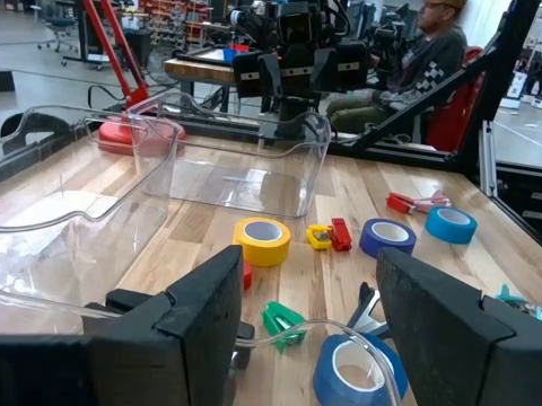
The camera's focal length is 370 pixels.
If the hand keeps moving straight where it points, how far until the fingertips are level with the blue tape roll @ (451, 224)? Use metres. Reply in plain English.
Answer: That'd be 0.318 meters.
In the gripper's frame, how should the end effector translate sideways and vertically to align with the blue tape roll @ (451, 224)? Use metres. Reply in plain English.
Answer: The gripper should go 0.200 meters to the right and 0.119 meters down.
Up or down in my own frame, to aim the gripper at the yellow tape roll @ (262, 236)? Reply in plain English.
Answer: Shift down.
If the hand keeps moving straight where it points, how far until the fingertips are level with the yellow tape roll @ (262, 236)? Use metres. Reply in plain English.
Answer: That'd be 0.254 meters.
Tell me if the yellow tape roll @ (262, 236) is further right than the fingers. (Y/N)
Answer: N
